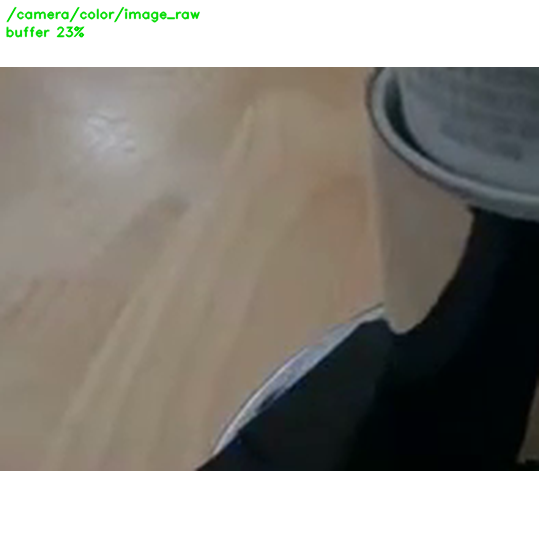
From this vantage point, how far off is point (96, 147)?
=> 9.6 inches
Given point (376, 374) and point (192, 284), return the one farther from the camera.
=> point (192, 284)
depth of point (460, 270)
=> 2.9 inches
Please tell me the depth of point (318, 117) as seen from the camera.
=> 9.4 inches
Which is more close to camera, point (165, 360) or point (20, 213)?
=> point (165, 360)
